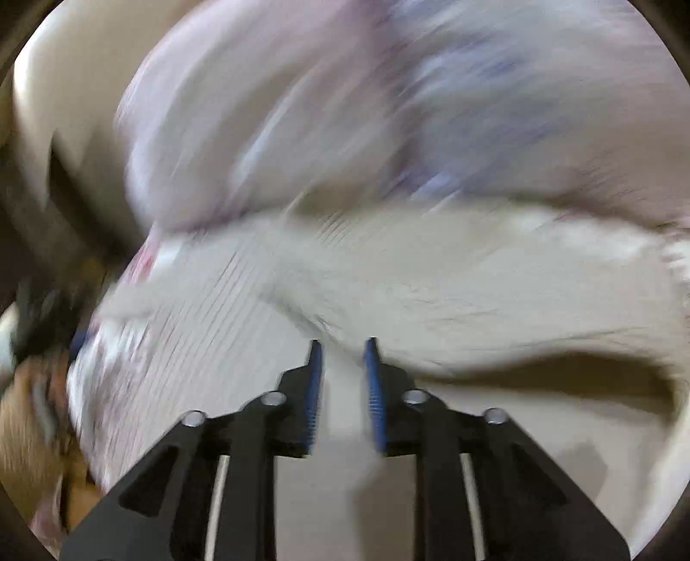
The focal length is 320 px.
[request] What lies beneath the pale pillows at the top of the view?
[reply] A pale, cream-coloured fabric lies beneath and in front of the pillows.
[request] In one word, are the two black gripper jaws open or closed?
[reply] Open
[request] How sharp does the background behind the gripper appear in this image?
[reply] Blurred and out of focus
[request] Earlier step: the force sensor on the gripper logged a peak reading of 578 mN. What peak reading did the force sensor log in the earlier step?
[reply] 578 mN
[request] Measure point 141,412 to the blurred lilac mass located at 345,108, straight line.
[reply] 0.353 m.
